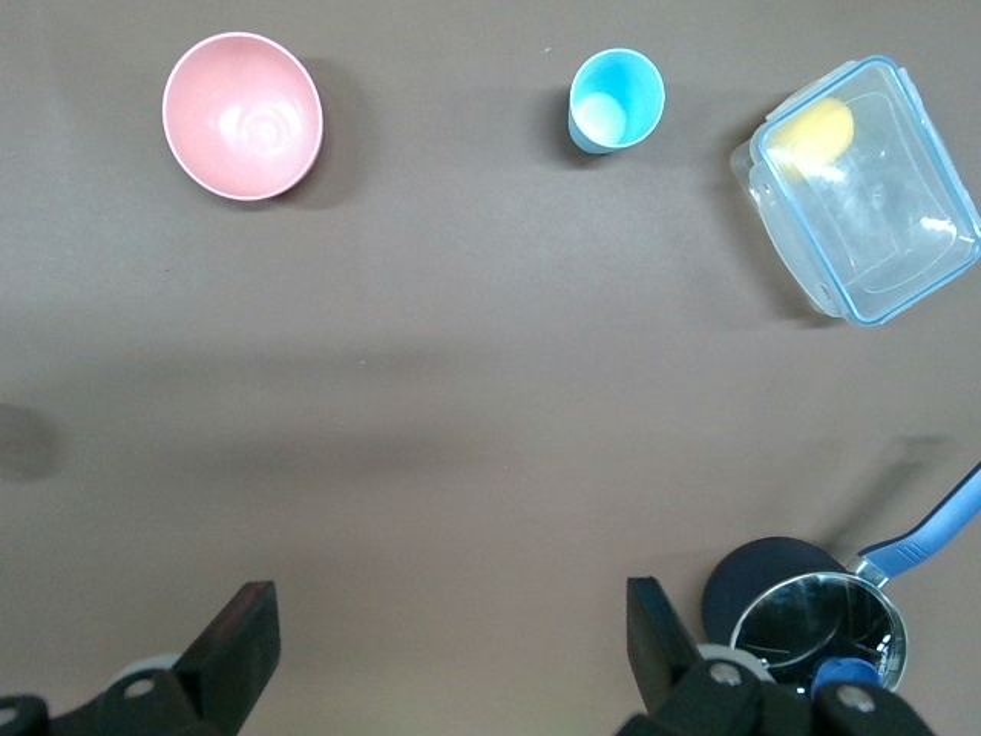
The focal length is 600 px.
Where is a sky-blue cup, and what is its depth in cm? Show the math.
Position in the image: (618, 88)
Edge pixels: (616, 49), (616, 149)
Size in the image = 149 - 49 = 100 px
Physical size ≈ 8.8 cm
Depth = focal length * physical size / size in the image = 600 * 8.8 / 100 = 52.8 cm
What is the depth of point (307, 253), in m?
0.57
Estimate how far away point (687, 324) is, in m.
0.59
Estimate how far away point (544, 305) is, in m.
0.58
